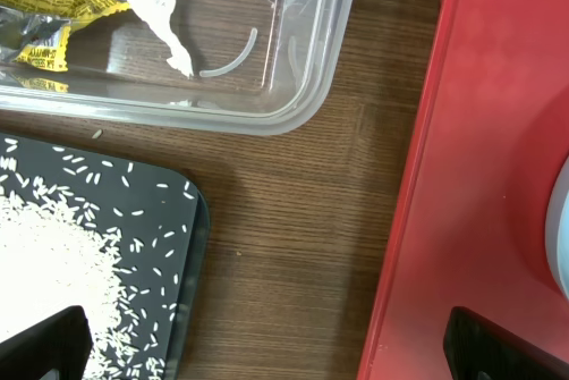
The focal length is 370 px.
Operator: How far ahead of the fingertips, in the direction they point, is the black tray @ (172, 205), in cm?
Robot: approximately 11.8 cm
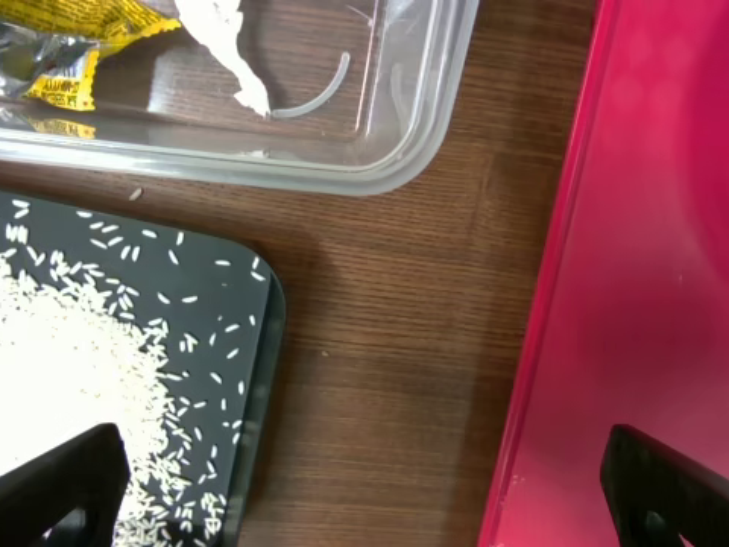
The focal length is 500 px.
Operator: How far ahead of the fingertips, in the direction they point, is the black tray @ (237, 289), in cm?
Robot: approximately 11.9 cm
